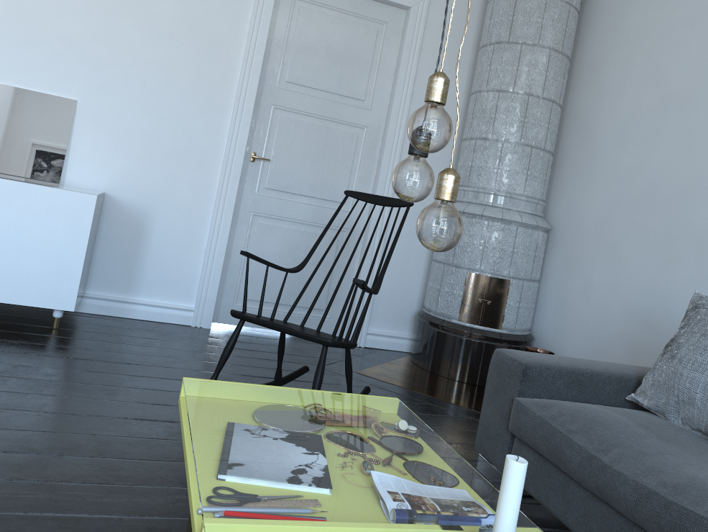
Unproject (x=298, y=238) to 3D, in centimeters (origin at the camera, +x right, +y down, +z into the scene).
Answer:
(-37, -19, 425)

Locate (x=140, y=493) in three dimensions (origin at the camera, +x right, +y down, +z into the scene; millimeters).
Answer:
(-605, 639, 1880)

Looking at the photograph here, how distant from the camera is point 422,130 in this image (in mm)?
983

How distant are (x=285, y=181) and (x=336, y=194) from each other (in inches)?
14.3

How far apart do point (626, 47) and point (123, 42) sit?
3036 mm

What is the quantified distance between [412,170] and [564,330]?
124 inches

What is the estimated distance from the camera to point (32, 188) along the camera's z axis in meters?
3.18

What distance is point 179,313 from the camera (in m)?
4.02

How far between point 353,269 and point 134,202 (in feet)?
4.92

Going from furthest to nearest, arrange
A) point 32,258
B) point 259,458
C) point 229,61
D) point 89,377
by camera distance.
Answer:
point 259,458
point 229,61
point 32,258
point 89,377

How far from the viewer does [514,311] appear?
3967 mm

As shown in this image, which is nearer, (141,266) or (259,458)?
(141,266)

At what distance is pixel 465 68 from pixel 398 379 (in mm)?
2219

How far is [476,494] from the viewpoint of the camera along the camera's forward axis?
399 inches

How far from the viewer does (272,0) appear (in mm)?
3900

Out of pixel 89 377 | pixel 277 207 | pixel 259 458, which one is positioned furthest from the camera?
pixel 259 458

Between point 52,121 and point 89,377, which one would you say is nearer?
point 89,377

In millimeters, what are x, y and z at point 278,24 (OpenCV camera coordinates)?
(-497, -1577, 4013)

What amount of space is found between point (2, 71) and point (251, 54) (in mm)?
1439

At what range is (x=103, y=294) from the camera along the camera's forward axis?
3.89 metres

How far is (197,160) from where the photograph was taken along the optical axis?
12.9 ft

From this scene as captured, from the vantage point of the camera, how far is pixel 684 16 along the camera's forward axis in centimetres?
328
